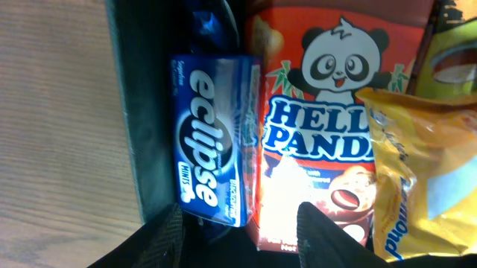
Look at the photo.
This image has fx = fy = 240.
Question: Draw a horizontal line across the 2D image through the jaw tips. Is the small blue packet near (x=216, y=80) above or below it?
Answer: Above.

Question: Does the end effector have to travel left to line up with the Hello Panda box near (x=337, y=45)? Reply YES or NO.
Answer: NO.

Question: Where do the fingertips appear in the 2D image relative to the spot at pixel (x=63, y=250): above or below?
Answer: Above.

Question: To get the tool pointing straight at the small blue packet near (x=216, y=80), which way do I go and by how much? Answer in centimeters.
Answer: left 0.8, up 5.0

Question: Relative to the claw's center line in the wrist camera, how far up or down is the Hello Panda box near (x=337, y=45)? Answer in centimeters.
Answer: up 6.3

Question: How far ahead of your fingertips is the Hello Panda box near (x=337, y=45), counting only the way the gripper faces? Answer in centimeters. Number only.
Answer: 2.8

